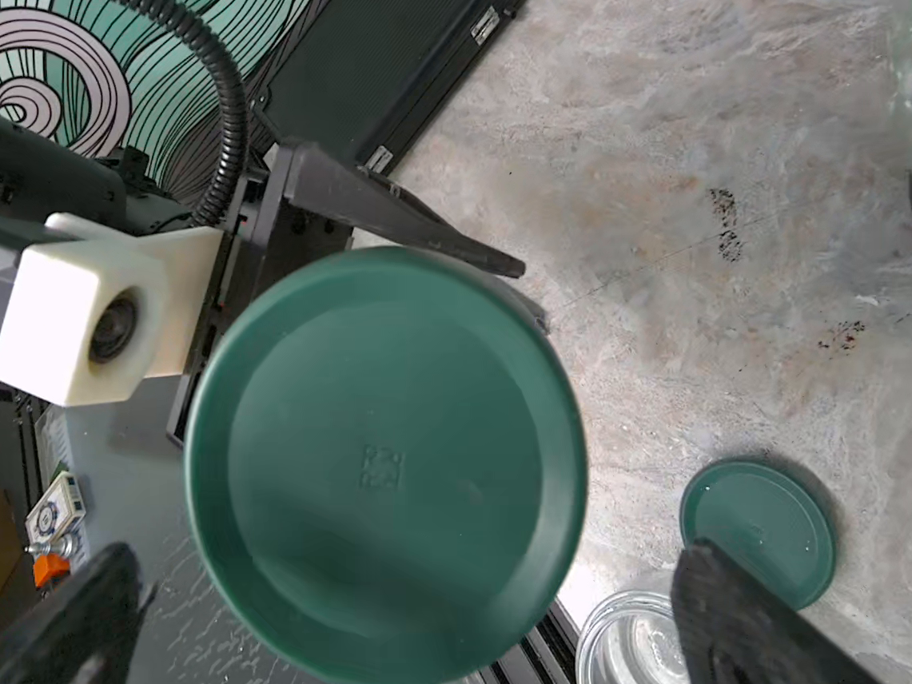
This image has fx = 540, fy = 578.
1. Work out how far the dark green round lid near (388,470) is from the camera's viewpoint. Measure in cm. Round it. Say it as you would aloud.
eleven centimetres
